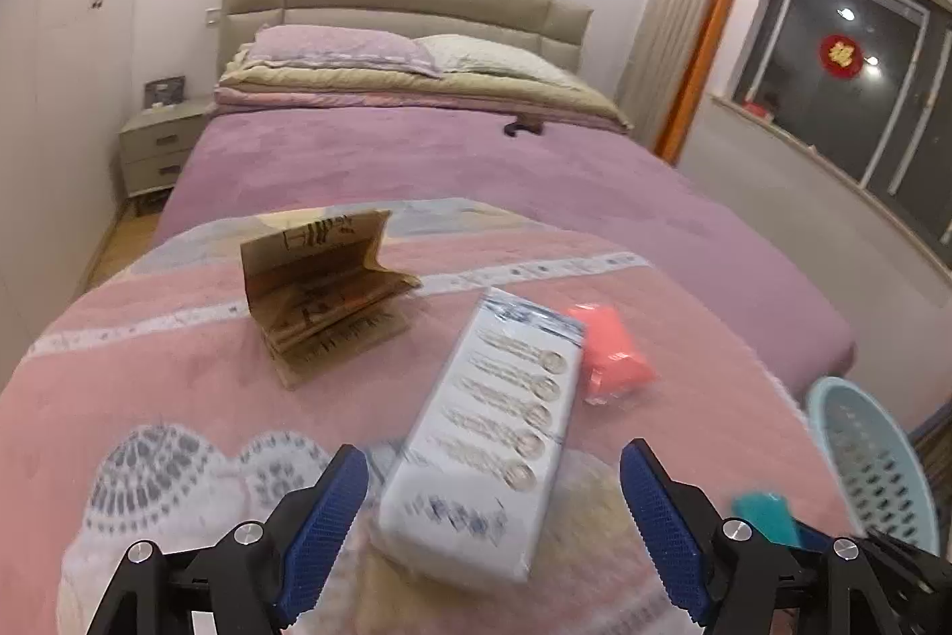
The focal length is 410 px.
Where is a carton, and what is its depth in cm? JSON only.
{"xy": [489, 436], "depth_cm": 14.4}
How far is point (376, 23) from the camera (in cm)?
136.3
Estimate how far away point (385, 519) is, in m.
0.117
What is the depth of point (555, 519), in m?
0.167
